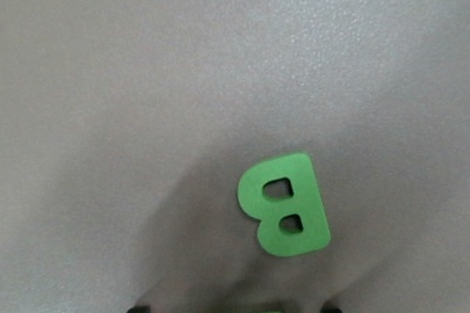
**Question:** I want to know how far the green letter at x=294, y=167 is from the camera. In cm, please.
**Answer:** That's 13.8 cm.

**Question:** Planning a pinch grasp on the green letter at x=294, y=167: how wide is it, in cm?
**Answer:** roughly 2.2 cm

